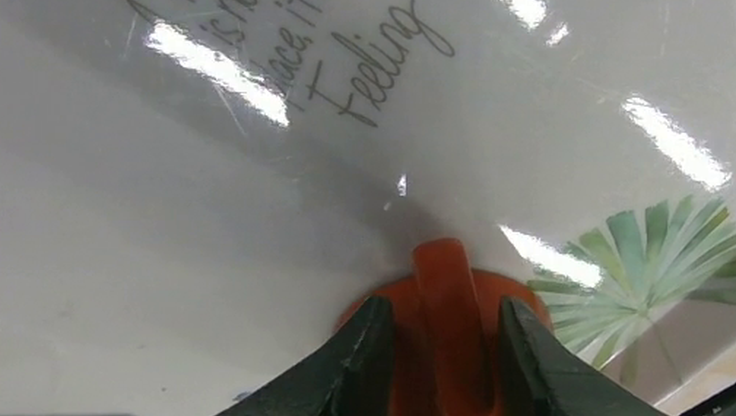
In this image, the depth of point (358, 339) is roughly 0.113 m.
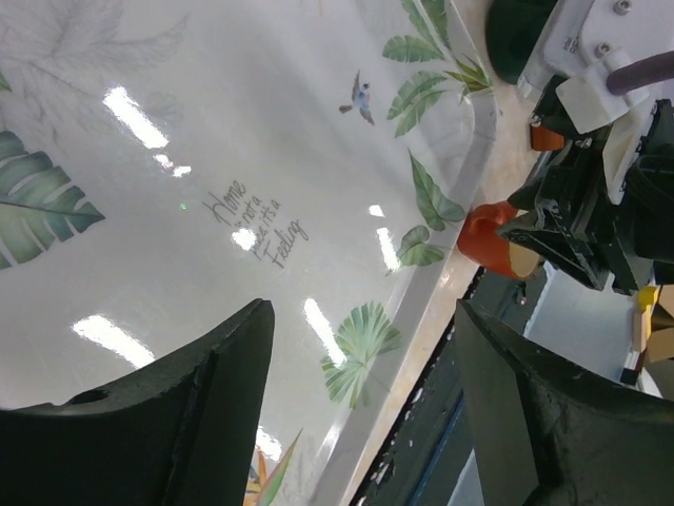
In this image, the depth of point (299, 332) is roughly 0.269 m.
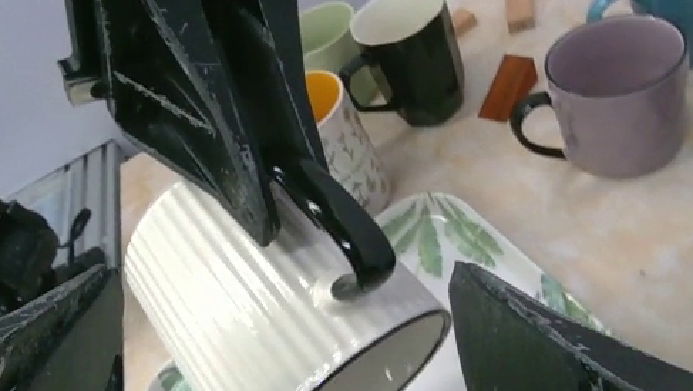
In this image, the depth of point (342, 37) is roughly 0.587 m.
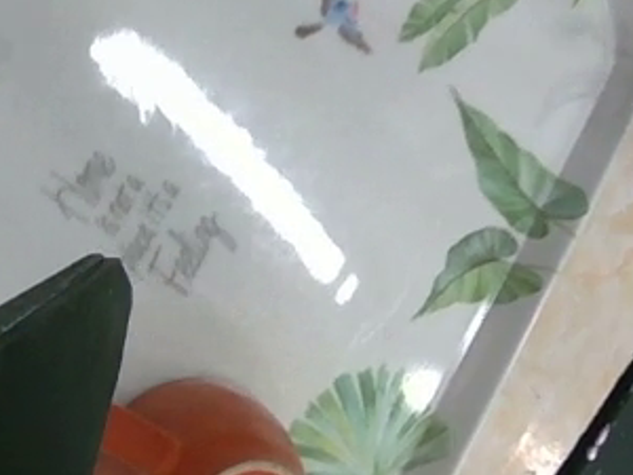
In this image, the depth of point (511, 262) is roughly 0.370 m.
